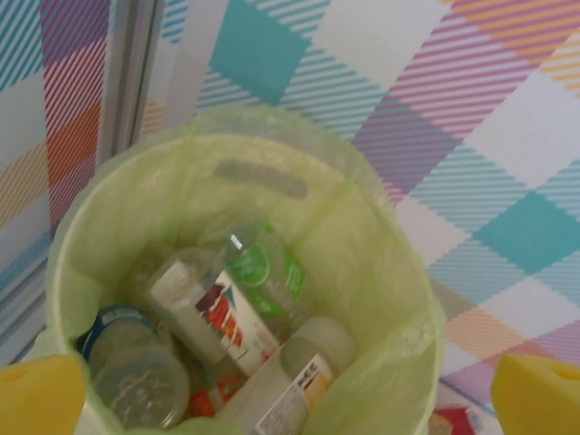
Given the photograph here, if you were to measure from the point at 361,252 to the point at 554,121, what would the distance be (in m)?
0.203

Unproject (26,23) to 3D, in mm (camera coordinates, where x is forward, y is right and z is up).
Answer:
(307, -200, 148)

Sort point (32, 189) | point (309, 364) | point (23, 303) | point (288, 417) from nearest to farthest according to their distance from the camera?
point (288, 417), point (309, 364), point (32, 189), point (23, 303)

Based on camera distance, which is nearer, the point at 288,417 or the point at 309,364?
the point at 288,417

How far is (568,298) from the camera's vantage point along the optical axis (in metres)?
0.476

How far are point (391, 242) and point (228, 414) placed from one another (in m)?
0.187

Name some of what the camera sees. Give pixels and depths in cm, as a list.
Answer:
- thin crinkled liner (415, 324): 30.5 cm
- orange-labelled bottle (290, 392): 31.0 cm
- green-labelled bottle (264, 272): 36.7 cm
- blue-banded bottle (128, 371): 26.4 cm
- white-labelled bottle (212, 319): 31.5 cm

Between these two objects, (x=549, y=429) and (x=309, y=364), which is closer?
(x=549, y=429)

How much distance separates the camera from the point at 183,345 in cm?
36.6

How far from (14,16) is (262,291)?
288mm

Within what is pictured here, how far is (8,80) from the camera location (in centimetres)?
32.3

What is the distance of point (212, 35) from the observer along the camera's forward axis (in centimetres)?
42.1

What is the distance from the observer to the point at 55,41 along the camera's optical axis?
0.347 m

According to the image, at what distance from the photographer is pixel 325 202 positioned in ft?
1.242

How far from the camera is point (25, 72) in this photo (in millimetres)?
335

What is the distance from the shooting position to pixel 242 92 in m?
0.453

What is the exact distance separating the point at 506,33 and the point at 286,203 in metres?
0.231

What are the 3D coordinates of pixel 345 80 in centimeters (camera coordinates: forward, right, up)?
(40.3, 5.5, 13.4)
